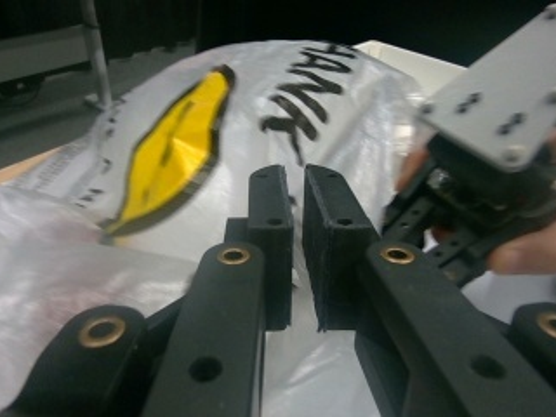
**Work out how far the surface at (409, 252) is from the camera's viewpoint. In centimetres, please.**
roughly 7.8 cm

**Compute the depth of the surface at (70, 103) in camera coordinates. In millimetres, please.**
roughly 1877 mm

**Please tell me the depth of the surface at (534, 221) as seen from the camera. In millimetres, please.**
roughly 190 mm

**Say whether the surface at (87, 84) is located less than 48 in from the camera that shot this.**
no

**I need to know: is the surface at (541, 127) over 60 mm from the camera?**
yes

